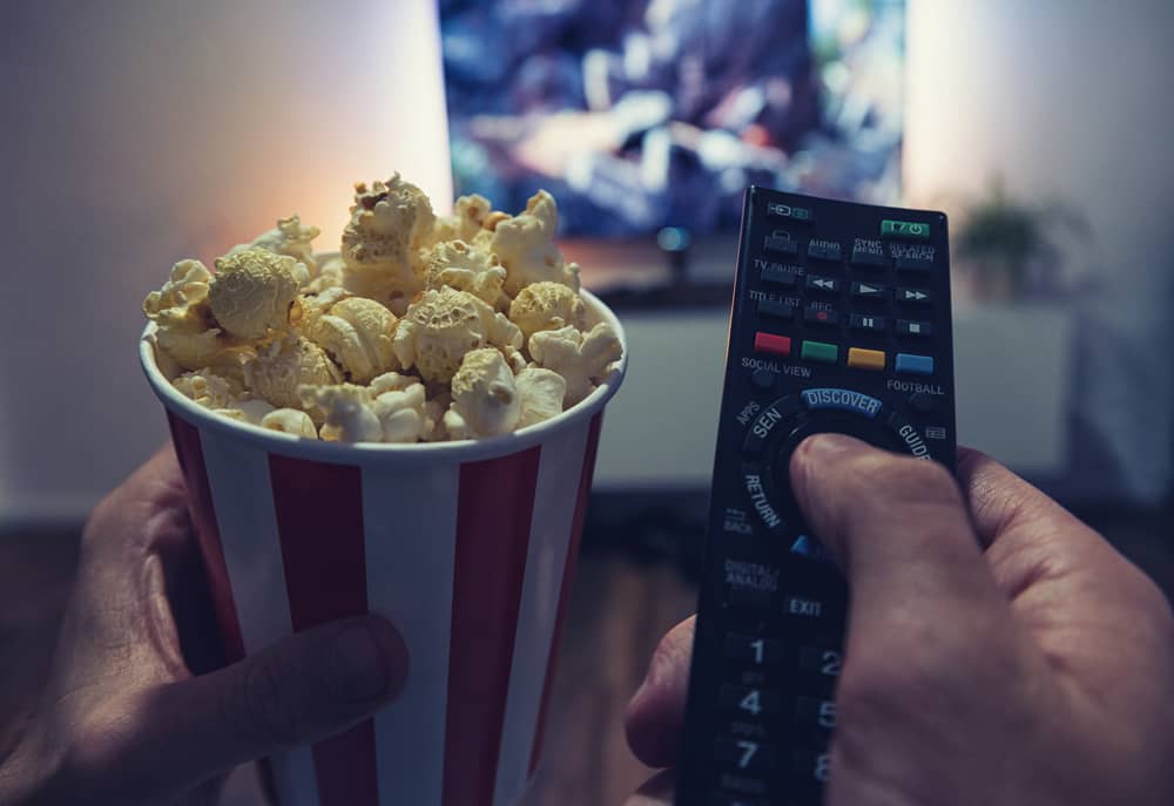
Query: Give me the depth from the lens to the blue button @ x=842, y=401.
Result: I'd say 0.264 m.
